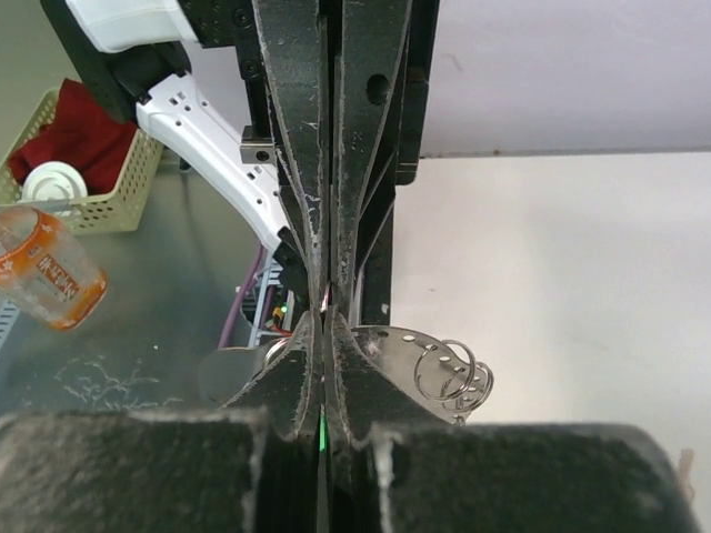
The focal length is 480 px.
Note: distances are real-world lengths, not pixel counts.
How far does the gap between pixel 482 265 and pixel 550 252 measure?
0.09m

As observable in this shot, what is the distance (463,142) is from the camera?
0.77 metres

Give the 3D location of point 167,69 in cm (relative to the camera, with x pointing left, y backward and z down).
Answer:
(18.4, -45.5, -19.2)

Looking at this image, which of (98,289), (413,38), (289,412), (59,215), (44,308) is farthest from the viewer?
(59,215)

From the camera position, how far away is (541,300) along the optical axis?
1.877 ft

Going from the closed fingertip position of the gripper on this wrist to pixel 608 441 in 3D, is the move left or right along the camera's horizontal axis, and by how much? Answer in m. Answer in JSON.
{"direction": "right", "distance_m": 0.027}

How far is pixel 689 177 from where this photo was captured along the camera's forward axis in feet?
2.17

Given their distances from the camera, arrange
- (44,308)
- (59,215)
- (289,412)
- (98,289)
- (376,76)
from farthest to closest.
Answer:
(59,215)
(98,289)
(44,308)
(376,76)
(289,412)

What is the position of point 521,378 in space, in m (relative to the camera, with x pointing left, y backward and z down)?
(-0.176, -0.520, 0.119)

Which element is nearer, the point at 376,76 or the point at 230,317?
the point at 376,76

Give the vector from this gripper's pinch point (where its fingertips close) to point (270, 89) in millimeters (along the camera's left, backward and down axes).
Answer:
(17, -3, -74)

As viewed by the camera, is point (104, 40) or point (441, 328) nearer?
point (104, 40)

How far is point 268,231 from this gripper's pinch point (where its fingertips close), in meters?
0.33

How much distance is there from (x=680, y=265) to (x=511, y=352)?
237 millimetres

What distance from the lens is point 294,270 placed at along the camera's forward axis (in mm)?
474

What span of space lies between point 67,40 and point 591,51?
2.005 ft

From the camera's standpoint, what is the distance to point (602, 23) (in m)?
0.61

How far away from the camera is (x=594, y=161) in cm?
69.2

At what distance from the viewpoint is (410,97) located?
0.18 metres

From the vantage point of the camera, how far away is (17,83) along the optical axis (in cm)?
89.2

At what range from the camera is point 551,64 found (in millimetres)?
656

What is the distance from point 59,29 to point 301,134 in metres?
0.37

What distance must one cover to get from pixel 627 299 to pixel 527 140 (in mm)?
308

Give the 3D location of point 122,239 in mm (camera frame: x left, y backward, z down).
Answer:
(341, -681, -40)

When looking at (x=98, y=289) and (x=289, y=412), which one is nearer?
(x=289, y=412)

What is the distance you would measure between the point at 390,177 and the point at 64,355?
0.55m

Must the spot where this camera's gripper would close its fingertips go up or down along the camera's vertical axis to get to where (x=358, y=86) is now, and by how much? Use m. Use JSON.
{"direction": "up", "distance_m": 0.074}
